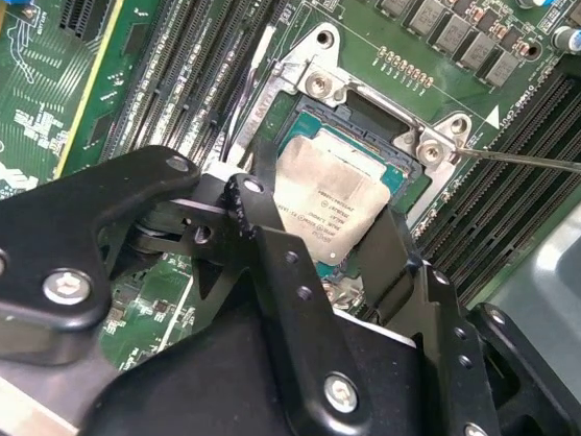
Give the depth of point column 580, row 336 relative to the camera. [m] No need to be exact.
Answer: That's 0.14m.
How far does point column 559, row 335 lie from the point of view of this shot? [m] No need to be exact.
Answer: Point column 559, row 335 sits about 0.15m away.
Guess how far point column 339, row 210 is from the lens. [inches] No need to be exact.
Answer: It's roughly 6in from the lens.
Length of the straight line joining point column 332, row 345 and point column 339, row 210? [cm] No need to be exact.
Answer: The distance is about 8cm.
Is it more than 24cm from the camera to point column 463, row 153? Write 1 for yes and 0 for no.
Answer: 0
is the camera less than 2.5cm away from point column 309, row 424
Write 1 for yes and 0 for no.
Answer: 0
